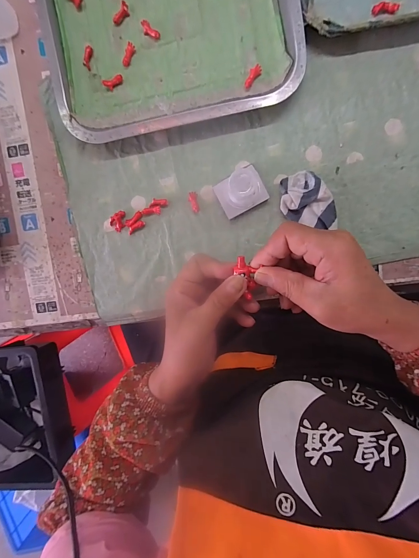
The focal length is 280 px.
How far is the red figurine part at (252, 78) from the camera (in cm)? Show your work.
Edges: (261, 67), (244, 88)
Actual size ≈ 2.9 cm
Size in pixels = √((261 − 244)² + (88 − 67)²) = 27 px
Depth = focal length × actual size / size in pixels = 280 × 2.9 / 27 = 30.1 cm
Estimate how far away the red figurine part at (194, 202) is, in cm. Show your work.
Edges: (192, 191), (195, 213)
Actual size ≈ 2.5 cm
Size in pixels = √((195 − 192)² + (213 − 191)²) = 22 px
Depth = focal length × actual size / size in pixels = 280 × 2.5 / 22 = 31.8 cm
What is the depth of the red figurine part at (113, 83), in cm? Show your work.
Edges: (102, 85), (122, 77)
Actual size ≈ 2.4 cm
Size in pixels = √((122 − 102)² + (85 − 77)²) = 22 px
Depth = focal length × actual size / size in pixels = 280 × 2.4 / 22 = 30.5 cm
